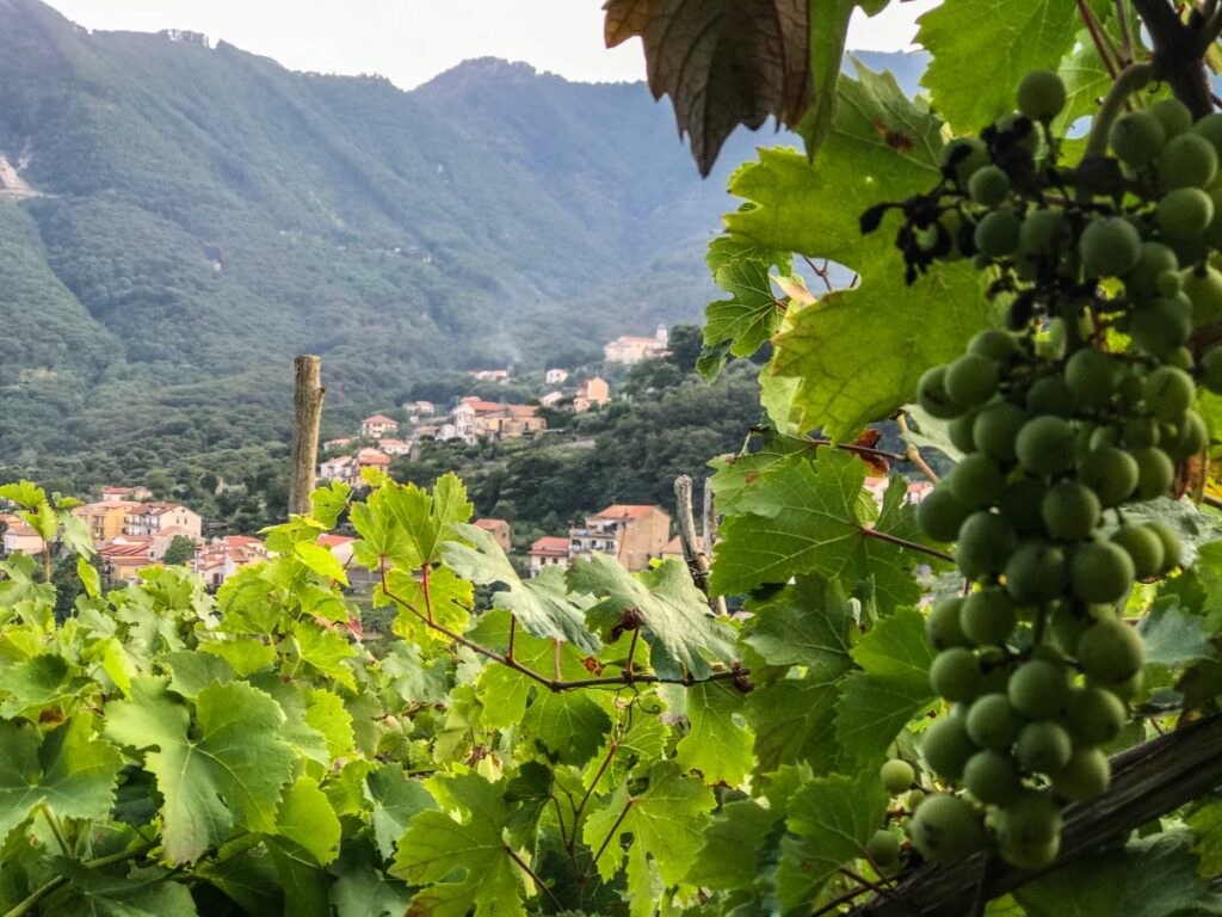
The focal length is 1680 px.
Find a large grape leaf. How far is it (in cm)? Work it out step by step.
Pixel: (825, 221)
Opposite edges: (847, 79), (869, 419)
Apparent size = sqrt((869 - 847)^2 + (419 - 79)^2) = 341 px
Actual size: about 10.1 cm
Distance from the camera = focal length * actual size / apparent size = 1680 * 10.1 / 341 = 49.8 cm
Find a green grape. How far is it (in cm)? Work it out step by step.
Pixel: (946, 829)
Opposite edges: (911, 822), (983, 838)
Apparent size = sqrt((983 - 911)^2 + (838 - 822)^2) = 74 px
Actual size: about 1.7 cm
Distance from the camera = focal length * actual size / apparent size = 1680 * 1.7 / 74 = 38.6 cm
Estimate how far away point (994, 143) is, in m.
0.400
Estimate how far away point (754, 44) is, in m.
0.416
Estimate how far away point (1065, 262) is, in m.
0.391
